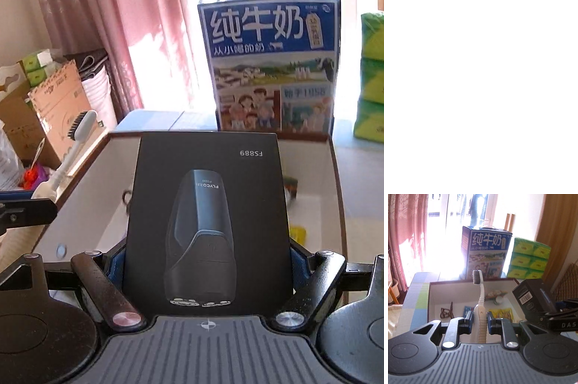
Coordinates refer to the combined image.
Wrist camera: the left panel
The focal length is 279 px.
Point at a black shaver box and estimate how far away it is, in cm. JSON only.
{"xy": [208, 206], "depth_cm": 11.9}
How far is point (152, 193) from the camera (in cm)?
12.4
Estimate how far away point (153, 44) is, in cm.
142.0
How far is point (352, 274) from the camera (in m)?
0.081
